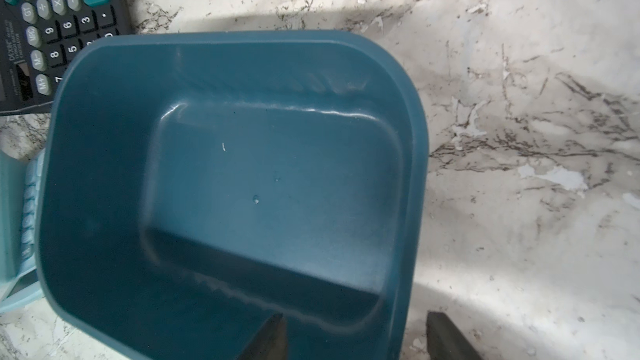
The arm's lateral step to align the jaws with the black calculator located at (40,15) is 28 cm to the left.
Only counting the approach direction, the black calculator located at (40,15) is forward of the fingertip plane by 21 cm.
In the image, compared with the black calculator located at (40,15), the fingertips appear lower.
